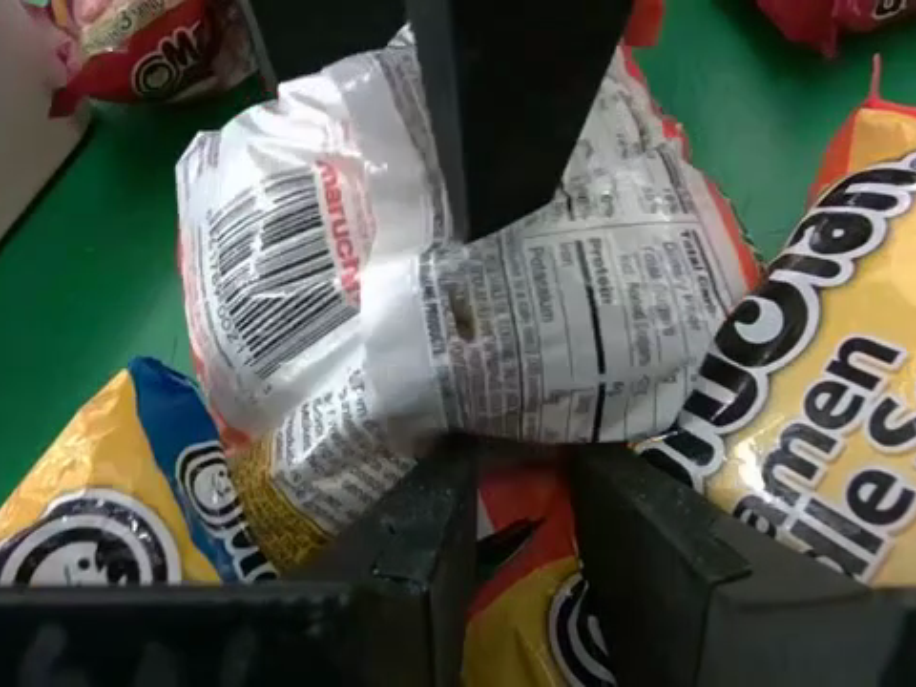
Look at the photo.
Should the gripper move to the right or to the left in order to line up with the barcode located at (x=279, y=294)? -> left
Left or right: which way does the packet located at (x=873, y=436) travel to reach the barcode in this shot? -> left
Which way, up or down in the image, would the barcode have to slide to end up at the packet? -> down
